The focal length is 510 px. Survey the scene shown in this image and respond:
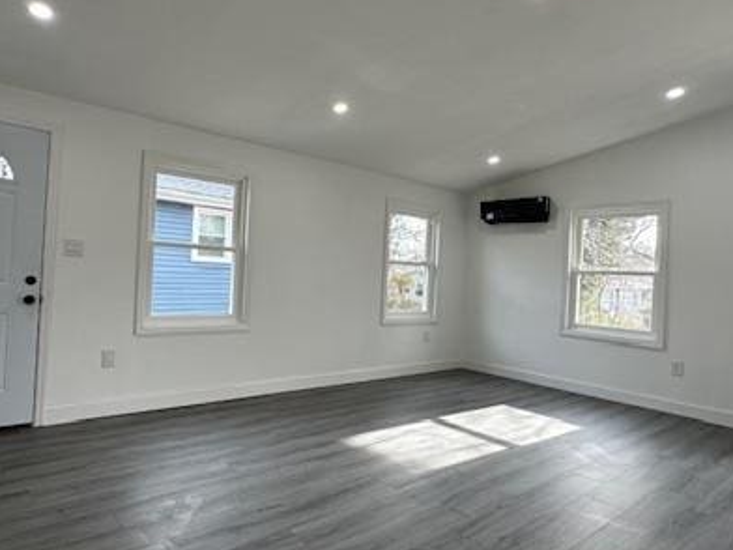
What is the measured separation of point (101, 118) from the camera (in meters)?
3.64

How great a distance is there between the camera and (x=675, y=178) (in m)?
4.94

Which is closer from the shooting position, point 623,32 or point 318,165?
point 623,32

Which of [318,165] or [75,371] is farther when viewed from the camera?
[318,165]

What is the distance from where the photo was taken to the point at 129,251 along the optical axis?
3.81m

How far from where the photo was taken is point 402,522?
7.90 ft

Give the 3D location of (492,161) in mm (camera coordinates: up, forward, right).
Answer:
(1223, 5615, 1328)

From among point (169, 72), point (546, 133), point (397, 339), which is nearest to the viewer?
point (169, 72)

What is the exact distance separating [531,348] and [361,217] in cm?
243

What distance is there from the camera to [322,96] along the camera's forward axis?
3.81 m

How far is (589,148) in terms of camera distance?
5.37m

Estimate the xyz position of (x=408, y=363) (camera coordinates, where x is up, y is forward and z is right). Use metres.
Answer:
(-1.03, 6.05, 0.46)

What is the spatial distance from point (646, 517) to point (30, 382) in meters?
3.79

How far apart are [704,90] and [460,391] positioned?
330 cm

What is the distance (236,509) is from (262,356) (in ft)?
7.64

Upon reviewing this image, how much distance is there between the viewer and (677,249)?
4.90 m

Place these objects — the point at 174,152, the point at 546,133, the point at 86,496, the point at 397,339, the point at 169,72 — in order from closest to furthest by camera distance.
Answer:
the point at 86,496 < the point at 169,72 < the point at 174,152 < the point at 546,133 < the point at 397,339

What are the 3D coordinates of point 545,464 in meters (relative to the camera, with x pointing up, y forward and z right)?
(-1.18, 3.30, 1.09)

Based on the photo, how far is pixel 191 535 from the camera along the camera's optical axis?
214 cm

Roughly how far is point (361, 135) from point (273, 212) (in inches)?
41.9

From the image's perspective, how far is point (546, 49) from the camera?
3.43 meters

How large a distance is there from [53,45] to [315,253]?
2.81 metres

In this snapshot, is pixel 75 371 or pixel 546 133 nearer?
pixel 75 371
